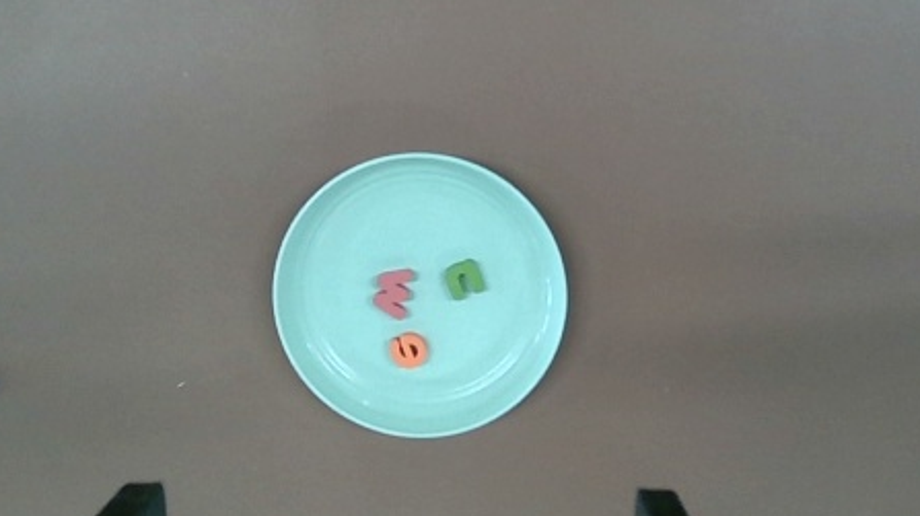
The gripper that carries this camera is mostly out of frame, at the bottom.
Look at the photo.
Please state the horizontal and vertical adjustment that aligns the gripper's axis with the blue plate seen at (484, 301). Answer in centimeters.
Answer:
Right: 3.2 cm, down: 4.3 cm.
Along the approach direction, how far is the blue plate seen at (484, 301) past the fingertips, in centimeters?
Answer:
About 38.6 cm.
